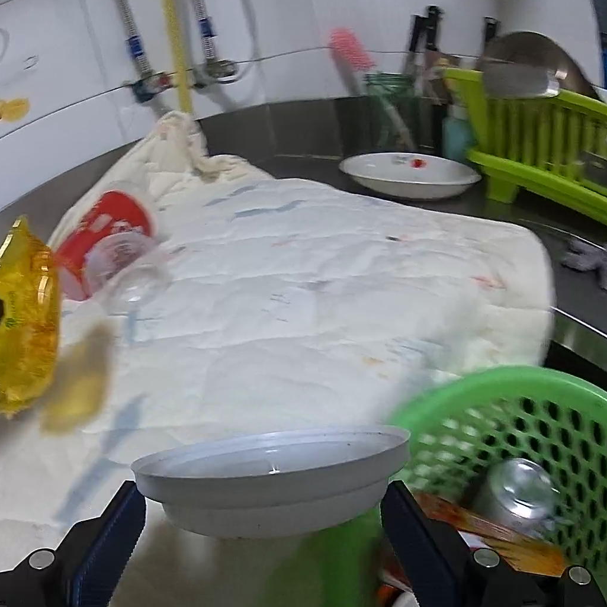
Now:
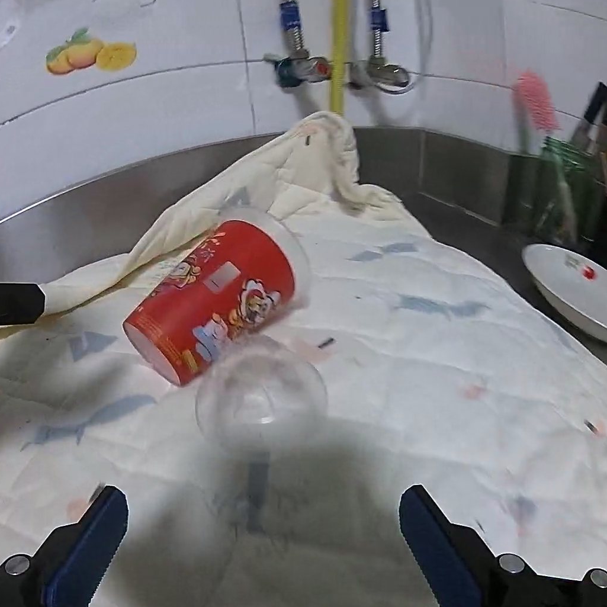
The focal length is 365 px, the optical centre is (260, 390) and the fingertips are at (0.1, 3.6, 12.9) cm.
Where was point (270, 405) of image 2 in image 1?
[141, 288]
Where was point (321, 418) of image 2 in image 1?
[172, 282]
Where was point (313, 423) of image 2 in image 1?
[167, 286]
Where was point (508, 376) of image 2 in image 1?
[317, 229]
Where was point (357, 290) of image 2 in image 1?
[205, 220]
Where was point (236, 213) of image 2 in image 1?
[108, 190]
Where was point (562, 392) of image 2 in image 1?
[367, 227]
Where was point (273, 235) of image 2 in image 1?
[134, 195]
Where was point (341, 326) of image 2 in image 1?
[191, 240]
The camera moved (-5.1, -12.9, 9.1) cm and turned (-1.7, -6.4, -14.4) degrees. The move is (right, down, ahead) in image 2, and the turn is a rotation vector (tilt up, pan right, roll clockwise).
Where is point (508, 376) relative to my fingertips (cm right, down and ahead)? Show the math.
Match in image 1: (317, 229)
Lens distortion: too large to triangulate
Depth by eye ≈ 21.2 cm
Right of the camera ≈ 17.4 cm
Down from the camera ≈ -0.9 cm
From the fingertips = (right, down, depth) − fingertips = (17.4, -0.9, 21.2) − (0.1, 3.6, 12.9) = (17.3, -4.5, 8.3) cm
Between the fingers? no
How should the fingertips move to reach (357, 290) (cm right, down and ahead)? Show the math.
Match in image 1: (205, 220)
Lens distortion: too large to triangulate
Depth by eye ≈ 29.6 cm
Right of the camera ≈ 8.3 cm
Down from the camera ≈ -8.5 cm
From the fingertips = (right, down, depth) − fingertips = (8.3, -8.5, 29.6) − (0.1, 3.6, 12.9) = (8.2, -12.1, 16.7) cm
Between the fingers? no
